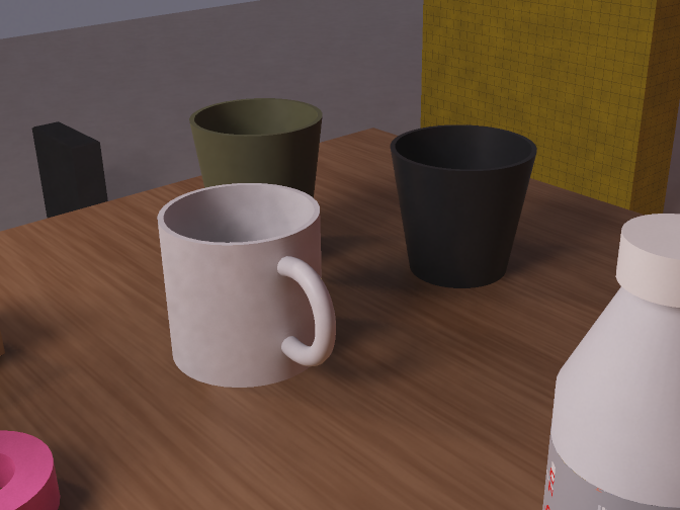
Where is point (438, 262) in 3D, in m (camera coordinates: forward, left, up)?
(0.547, -0.060, -0.005)

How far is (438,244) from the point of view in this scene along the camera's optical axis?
539 mm

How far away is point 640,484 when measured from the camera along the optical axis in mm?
232

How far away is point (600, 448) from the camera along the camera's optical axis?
0.23m

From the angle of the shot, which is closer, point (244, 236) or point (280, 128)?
point (244, 236)

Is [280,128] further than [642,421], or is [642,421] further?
[280,128]

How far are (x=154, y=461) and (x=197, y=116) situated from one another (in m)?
0.24

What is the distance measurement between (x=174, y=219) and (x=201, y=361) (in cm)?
7.8

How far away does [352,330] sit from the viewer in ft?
1.67

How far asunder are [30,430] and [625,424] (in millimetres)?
299

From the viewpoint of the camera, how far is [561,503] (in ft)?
0.84

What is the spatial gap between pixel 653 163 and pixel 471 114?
21.73 inches

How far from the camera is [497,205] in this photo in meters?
0.52

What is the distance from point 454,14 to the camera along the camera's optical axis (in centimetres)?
253.3

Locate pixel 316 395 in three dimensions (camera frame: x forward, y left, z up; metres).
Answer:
(0.451, 0.012, -0.070)

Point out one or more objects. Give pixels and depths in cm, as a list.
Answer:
- cup (460, 203): 51.9 cm
- bottle (659, 381): 22.7 cm
- mug (245, 284): 43.4 cm

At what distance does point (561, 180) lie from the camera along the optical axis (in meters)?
2.42
